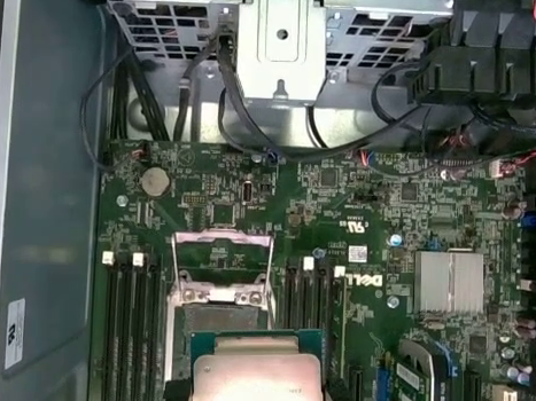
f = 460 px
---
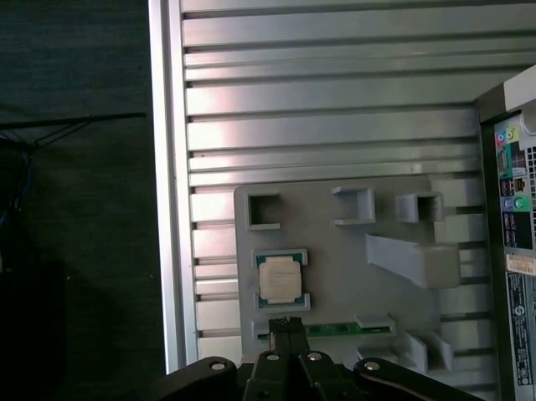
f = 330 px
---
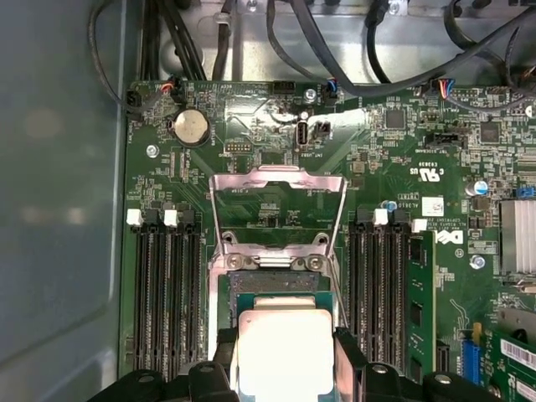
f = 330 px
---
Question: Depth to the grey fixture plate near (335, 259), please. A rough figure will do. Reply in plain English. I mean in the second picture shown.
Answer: I'd say 363 mm.

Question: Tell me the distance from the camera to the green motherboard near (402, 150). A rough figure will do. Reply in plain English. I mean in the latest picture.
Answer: Its depth is about 200 mm.

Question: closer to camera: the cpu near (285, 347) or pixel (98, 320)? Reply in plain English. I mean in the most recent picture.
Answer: Pretty sure it's the cpu near (285, 347).

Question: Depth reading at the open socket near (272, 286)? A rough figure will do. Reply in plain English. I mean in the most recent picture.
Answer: Roughly 178 mm.

